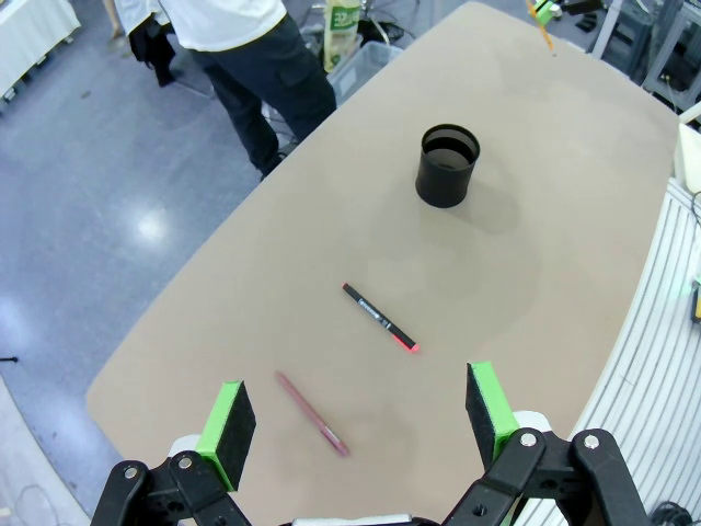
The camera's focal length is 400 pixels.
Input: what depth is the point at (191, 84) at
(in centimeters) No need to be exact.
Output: 209 centimeters
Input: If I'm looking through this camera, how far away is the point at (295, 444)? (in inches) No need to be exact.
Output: 19 inches
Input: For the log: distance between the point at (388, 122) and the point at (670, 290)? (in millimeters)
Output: 676 millimeters
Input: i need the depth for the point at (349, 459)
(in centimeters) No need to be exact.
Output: 47 centimeters
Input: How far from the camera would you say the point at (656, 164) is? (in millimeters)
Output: 610 millimeters
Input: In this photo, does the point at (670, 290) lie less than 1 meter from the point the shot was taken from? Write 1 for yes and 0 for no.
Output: 1
